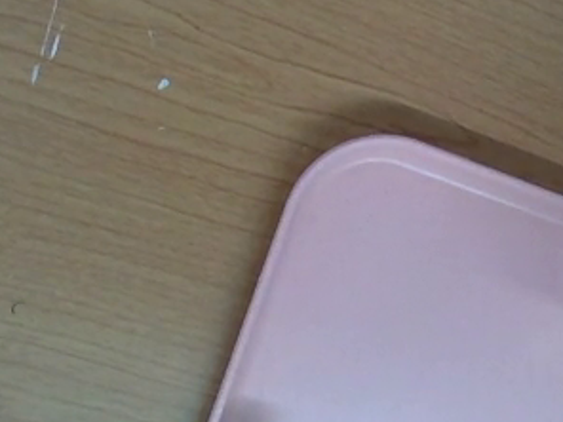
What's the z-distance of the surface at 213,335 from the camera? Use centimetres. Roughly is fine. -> Roughly 26 cm from the viewpoint.
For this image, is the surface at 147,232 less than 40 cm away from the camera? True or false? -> True
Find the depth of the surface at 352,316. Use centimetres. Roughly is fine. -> Its depth is about 26 cm.
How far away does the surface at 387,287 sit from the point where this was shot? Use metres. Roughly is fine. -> Maybe 0.26 m.
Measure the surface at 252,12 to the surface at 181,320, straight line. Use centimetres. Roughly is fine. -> My estimate is 11 cm.
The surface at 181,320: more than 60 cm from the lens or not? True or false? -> False
